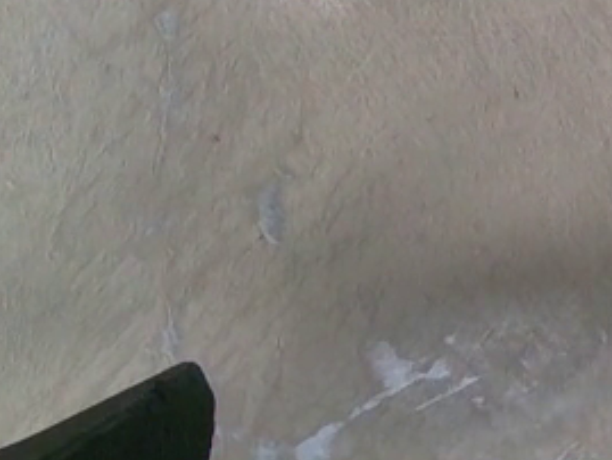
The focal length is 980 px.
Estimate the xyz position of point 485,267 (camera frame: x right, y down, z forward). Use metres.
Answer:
(0.033, 0.007, 0.176)

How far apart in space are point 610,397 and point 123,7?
0.110 m

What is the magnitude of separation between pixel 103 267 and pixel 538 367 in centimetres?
7.9

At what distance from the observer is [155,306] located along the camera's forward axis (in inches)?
7.33

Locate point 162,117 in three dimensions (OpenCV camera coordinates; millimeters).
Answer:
(-23, -19, 176)

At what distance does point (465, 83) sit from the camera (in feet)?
0.548

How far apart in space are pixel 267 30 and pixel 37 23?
0.036 m

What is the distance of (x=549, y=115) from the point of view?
167 mm

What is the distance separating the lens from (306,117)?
0.172 m

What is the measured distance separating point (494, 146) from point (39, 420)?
9.6cm

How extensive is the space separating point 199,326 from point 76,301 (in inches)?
0.83

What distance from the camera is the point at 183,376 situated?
14.4 cm

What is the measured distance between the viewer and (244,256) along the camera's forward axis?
0.181m

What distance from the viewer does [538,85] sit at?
165 mm

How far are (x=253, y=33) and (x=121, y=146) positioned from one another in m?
0.030

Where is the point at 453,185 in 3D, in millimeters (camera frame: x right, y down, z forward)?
(26, -8, 173)

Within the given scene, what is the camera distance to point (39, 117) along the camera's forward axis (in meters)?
0.178

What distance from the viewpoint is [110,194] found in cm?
18.1
